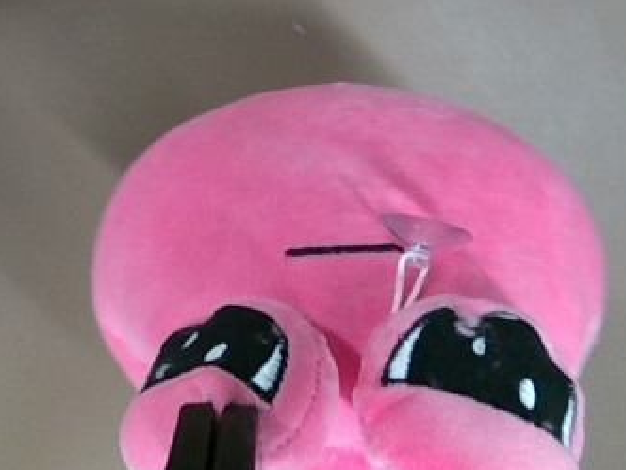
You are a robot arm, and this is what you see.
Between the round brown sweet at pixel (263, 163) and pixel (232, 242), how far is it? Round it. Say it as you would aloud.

not in the image

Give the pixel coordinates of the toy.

(357, 195)

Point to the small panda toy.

not in the image

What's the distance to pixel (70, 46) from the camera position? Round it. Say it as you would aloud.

fifty-one centimetres

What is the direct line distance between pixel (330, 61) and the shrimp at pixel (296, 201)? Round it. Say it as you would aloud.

no shrimp in view

